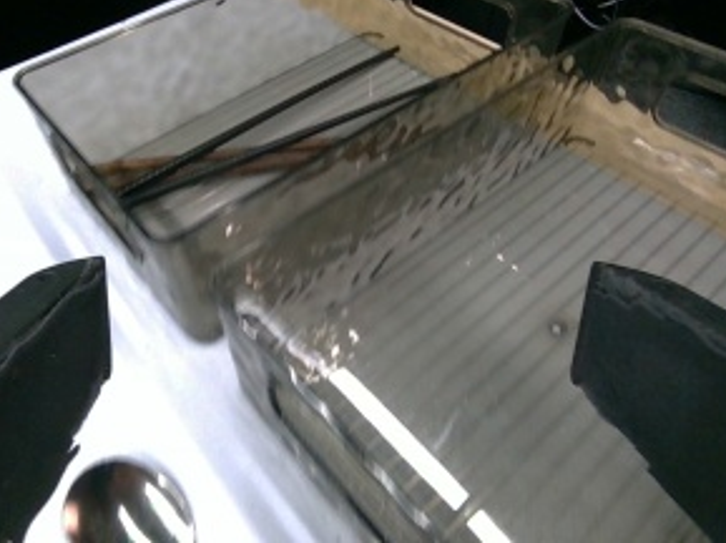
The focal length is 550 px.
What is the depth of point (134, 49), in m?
0.312
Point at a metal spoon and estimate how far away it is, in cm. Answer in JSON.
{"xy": [124, 504], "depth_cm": 20.5}
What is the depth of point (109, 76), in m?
0.311
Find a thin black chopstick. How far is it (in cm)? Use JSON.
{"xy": [222, 139], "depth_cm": 33.9}
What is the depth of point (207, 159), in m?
0.334
